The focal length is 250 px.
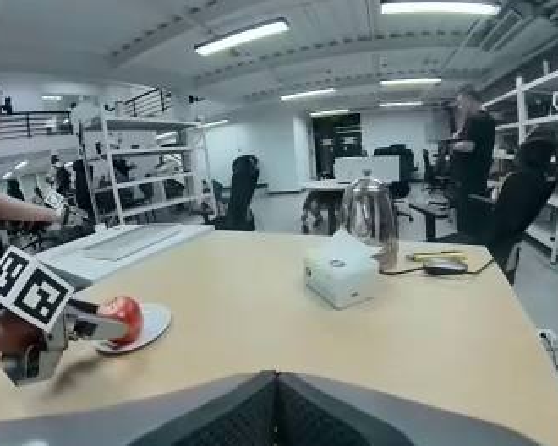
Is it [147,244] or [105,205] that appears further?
[105,205]

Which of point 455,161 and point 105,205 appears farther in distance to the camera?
point 105,205

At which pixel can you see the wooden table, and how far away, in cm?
(448, 315), 37.5 cm

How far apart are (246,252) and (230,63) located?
175.77 inches

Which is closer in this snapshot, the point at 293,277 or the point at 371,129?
the point at 293,277

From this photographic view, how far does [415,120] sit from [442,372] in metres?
5.848

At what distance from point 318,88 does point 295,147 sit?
4.436 ft

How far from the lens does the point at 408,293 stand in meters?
0.464

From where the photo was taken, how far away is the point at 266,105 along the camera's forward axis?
5.284 metres

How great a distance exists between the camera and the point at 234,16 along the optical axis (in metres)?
2.598

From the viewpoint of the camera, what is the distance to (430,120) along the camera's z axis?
482.3 cm

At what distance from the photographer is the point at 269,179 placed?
5.659m

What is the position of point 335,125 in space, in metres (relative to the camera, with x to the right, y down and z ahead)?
(1.180, -2.055, 5.217)

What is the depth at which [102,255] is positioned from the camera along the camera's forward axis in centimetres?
83.5

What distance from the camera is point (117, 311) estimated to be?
35.3 centimetres

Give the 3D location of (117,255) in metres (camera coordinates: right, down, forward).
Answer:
(-0.576, 0.109, 0.821)

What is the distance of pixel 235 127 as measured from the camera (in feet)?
18.523

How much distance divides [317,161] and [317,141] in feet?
1.416
